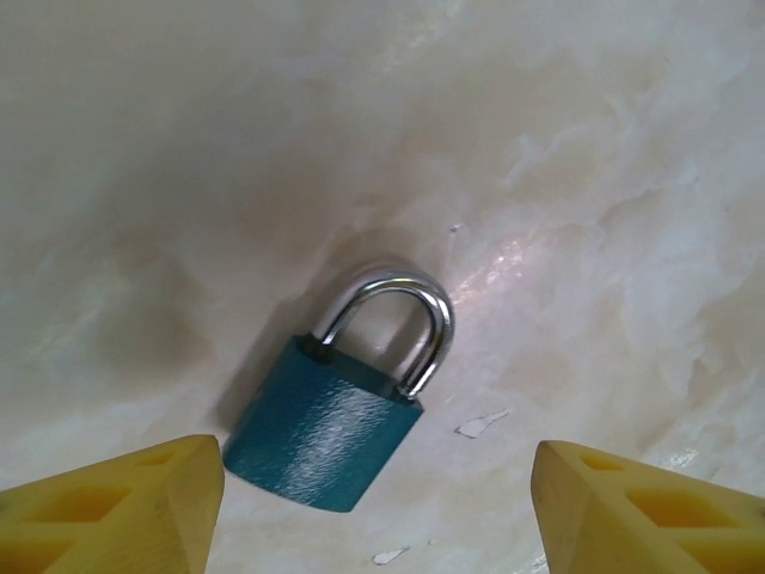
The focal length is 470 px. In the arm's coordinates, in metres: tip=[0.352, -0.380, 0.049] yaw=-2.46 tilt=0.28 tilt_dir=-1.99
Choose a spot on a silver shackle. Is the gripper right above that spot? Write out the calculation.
Silver shackle: at (407, 313)
Where the gripper would land: (362, 421)
Gap right in the image ≈ 0.014 m
Gap up in the image ≈ 0.019 m
Image right, in the arm's axes = (cos(yaw), sin(yaw)) = (cos(-2.46), sin(-2.46)) = (-0.777, -0.630)
Image up, in the arm's axes = (-sin(yaw), cos(yaw)) = (0.630, -0.777)
Move = gap right × image right + gap up × image up = 0.014 × (-0.777, -0.630) + 0.019 × (0.630, -0.777) = (0.001, -0.024) m
Goal = tip + move = (0.352, -0.380) + (0.001, -0.024) = (0.353, -0.404) m
Distance to move = √(0.001² + (-0.024)²) = 0.024 m
Lined up (within 0.02 m)? 0.024 ≥ 0.02, so no
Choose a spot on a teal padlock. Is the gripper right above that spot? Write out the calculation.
Teal padlock: at (320, 423)
Where the gripper would land: (362, 421)
Gap right in the image ≈ -0.010 m
Gap up in the image ≈ 0.000 m
Image right, in the arm's axes = (cos(yaw), sin(yaw)) = (cos(-2.46), sin(-2.46)) = (-0.777, -0.630)
Image up, in the arm's axes = (-sin(yaw), cos(yaw)) = (0.630, -0.777)
Move = gap right × image right + gap up × image up = -0.010 × (-0.777, -0.630) + 0.000 × (0.630, -0.777) = (0.008, 0.006) m
Goal = tip + move = (0.352, -0.380) + (0.008, 0.006) = (0.360, -0.374) m
Distance to move = √(0.008² + 0.006²) = 0.010 m
Lined up (within 0.02 m)? 0.010 < 0.02, so yes
